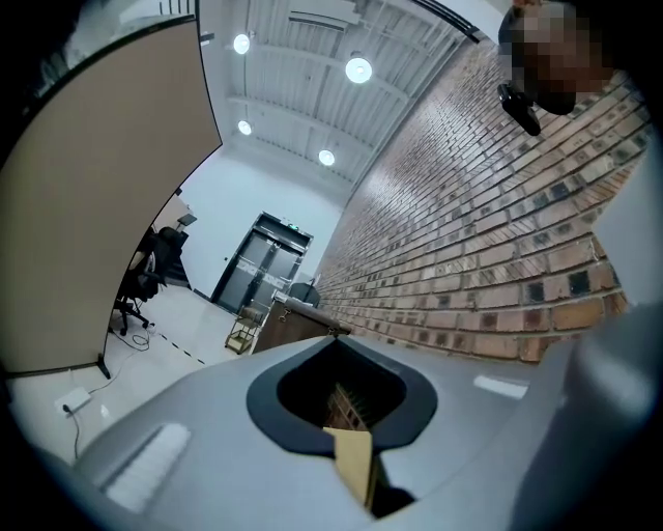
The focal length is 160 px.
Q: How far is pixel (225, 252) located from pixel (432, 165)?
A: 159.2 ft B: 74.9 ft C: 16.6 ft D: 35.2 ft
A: C
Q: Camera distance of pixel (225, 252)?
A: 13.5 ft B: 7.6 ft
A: A
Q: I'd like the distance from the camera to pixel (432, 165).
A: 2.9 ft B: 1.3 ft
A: A
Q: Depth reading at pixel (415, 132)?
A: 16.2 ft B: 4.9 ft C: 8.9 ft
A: B
